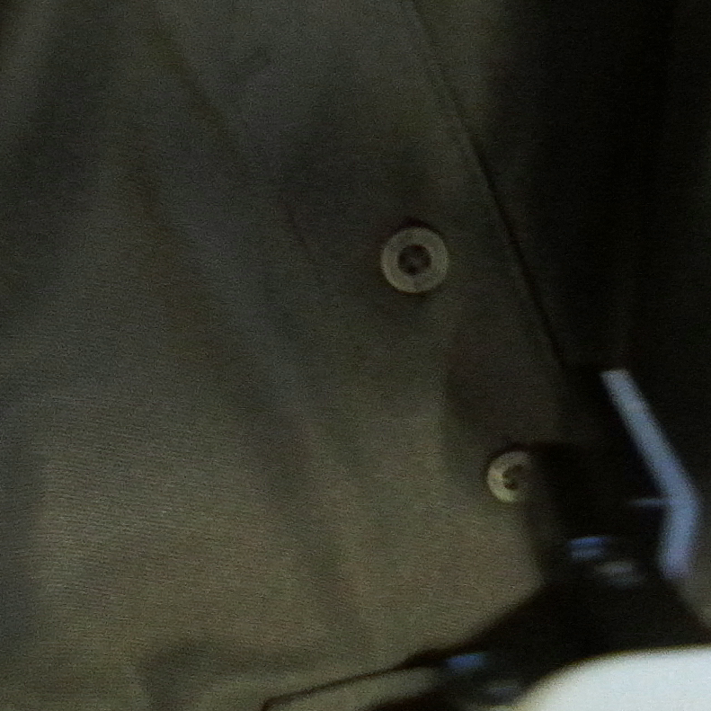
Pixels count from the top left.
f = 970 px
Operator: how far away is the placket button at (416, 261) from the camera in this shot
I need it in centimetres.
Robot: 17.1
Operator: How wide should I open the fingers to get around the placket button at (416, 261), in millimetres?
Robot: 12
